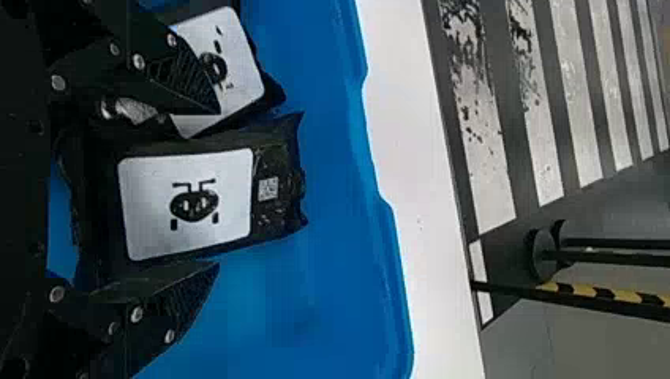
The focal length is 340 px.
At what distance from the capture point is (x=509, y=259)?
1.918 metres

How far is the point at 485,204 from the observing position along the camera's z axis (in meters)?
1.818

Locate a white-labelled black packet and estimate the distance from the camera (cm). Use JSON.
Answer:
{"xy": [185, 206], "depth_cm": 16.9}

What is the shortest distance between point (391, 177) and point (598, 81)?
3.776 metres

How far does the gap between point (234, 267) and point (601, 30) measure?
432.7 centimetres

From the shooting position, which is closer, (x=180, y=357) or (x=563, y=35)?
(x=180, y=357)

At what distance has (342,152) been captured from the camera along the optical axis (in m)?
0.226

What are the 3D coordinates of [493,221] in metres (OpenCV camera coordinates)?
(0.858, 0.183, 1.845)

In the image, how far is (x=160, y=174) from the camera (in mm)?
162

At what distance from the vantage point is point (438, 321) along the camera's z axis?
35.0cm

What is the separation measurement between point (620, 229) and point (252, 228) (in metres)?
3.954

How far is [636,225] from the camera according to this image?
11.207ft

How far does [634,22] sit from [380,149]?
5.518m

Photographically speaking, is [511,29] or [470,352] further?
[511,29]

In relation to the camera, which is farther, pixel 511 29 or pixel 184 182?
pixel 511 29

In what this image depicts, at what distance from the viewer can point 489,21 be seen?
2.000 meters

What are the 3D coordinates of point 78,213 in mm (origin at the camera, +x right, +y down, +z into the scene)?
(-116, 12, 152)

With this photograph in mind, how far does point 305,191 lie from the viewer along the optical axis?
9.82 inches
